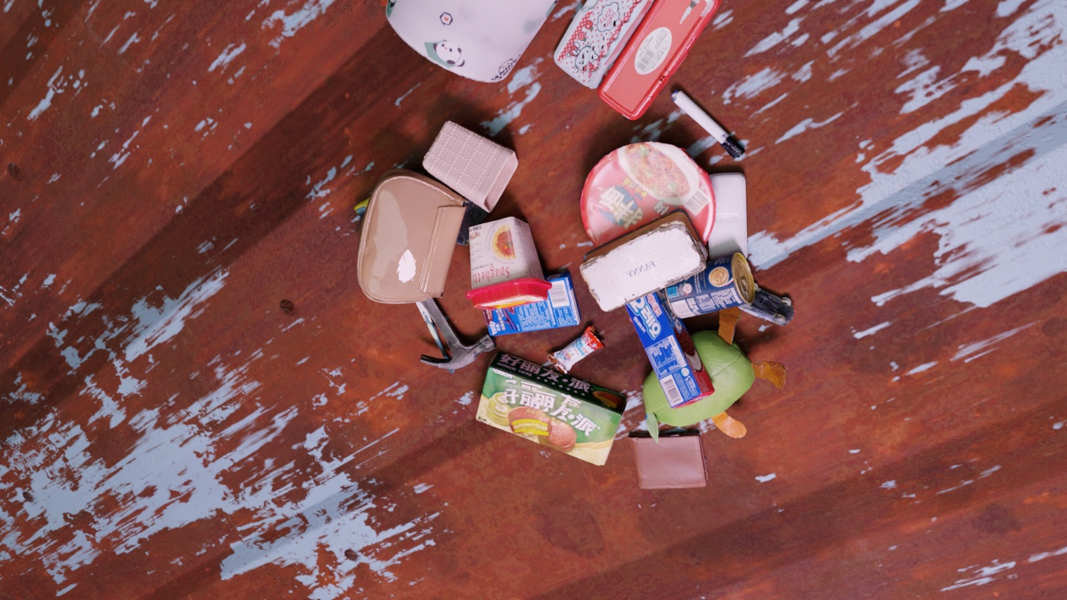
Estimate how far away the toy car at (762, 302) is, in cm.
114.0
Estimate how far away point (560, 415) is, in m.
1.27
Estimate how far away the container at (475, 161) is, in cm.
113.3
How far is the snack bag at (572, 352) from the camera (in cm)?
126.3
